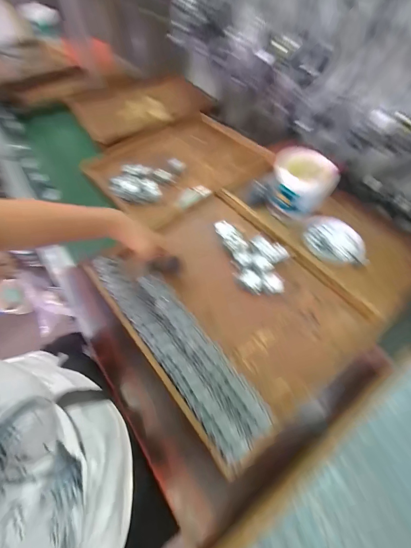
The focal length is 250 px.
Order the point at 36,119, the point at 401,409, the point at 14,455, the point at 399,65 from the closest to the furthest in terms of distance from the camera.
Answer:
the point at 14,455 < the point at 401,409 < the point at 399,65 < the point at 36,119

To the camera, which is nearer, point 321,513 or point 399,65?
point 321,513

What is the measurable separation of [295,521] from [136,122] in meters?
1.326

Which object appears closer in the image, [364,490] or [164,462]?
[364,490]

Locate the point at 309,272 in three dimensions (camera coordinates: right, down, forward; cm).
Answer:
(22.5, -0.3, 54.4)

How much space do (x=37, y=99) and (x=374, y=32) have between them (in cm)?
118.7

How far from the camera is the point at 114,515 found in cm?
33.5

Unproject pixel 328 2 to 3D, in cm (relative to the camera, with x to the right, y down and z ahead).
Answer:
(27.2, -60.0, 55.4)

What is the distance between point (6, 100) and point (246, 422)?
141.2 centimetres

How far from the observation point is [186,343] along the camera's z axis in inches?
18.38

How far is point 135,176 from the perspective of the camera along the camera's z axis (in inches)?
30.92

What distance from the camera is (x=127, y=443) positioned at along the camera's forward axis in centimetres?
39.5

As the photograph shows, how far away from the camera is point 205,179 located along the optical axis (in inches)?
31.61

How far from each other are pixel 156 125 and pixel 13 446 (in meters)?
0.919

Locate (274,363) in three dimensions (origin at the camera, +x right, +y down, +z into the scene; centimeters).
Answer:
(13.4, 17.4, 49.0)

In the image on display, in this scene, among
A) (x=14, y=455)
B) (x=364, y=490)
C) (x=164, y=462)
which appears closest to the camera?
(x=14, y=455)

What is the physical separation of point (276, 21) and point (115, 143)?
1.892 feet

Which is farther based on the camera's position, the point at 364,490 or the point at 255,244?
the point at 255,244

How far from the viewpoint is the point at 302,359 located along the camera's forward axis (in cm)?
48.4

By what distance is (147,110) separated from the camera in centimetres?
102.2

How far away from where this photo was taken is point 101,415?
37.5 cm

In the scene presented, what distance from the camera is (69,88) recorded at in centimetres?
98.4

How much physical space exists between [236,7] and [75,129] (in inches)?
31.43
